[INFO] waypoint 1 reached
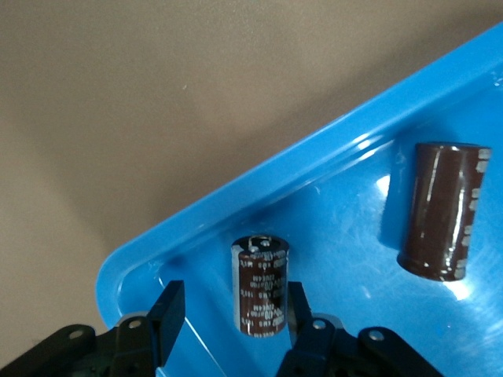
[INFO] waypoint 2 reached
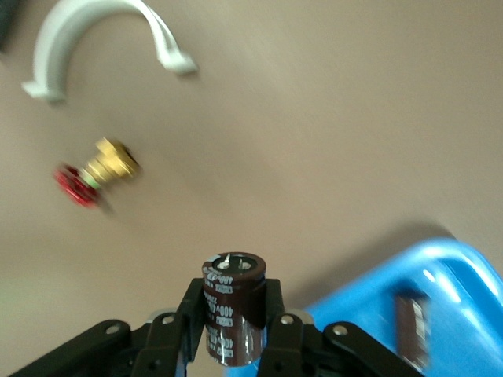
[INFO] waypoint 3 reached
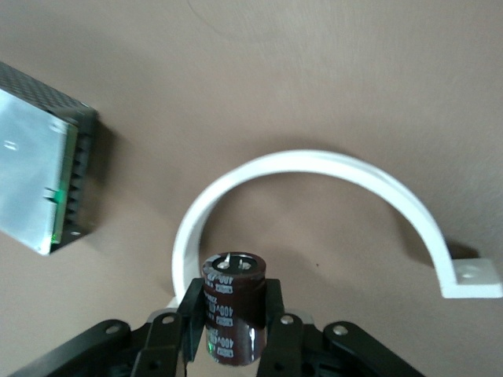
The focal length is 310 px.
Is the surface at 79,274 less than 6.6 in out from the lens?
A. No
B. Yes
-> A.
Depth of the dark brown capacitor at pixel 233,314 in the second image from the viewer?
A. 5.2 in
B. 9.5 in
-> A.
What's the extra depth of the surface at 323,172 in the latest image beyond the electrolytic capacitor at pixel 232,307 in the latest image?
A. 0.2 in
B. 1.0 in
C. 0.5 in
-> B.
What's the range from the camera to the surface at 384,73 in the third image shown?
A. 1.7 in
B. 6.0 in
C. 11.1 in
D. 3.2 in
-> B.
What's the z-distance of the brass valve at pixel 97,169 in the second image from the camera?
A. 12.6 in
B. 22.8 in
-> A.
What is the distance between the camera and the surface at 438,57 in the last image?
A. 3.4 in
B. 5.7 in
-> B.
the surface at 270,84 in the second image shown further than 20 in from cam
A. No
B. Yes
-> A.
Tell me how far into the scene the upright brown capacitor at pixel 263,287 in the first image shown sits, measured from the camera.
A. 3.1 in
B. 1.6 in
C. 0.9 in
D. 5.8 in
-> D.
